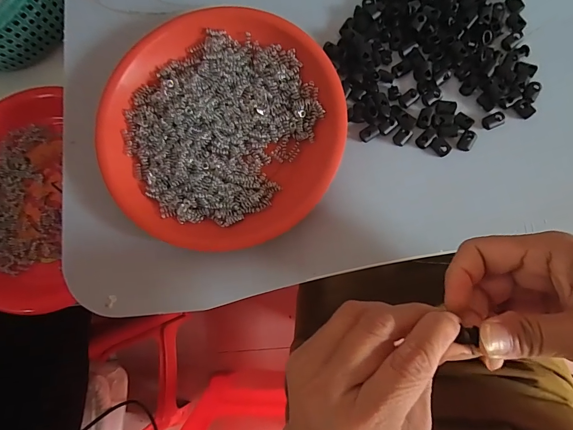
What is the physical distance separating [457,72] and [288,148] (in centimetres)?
15.4

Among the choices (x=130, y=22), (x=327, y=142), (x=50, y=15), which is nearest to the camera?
(x=327, y=142)

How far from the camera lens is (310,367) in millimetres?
173

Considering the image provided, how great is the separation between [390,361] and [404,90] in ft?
0.728

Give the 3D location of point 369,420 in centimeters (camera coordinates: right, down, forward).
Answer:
(3.5, 8.5, 14.5)

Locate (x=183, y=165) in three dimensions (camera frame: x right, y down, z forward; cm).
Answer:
(-8.2, -4.0, 28.6)

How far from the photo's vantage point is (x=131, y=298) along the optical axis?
0.298 meters

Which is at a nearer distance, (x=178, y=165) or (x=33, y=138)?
(x=178, y=165)

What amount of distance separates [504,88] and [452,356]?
221 mm

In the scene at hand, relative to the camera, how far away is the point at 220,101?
29.4cm

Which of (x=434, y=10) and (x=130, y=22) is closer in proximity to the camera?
(x=434, y=10)

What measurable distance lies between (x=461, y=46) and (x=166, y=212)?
269 mm

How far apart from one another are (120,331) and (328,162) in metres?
0.665

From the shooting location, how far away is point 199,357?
0.932 m

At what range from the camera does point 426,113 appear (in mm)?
283

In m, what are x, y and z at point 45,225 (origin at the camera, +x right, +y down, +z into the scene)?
(-0.254, 0.011, 0.384)

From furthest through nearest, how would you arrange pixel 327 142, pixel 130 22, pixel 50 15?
pixel 50 15 > pixel 130 22 > pixel 327 142

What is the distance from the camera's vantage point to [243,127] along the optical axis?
0.293 meters

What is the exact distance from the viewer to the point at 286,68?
11.48 inches

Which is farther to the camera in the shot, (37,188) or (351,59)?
(37,188)

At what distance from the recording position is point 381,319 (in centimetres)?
17.3

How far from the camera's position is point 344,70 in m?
0.299
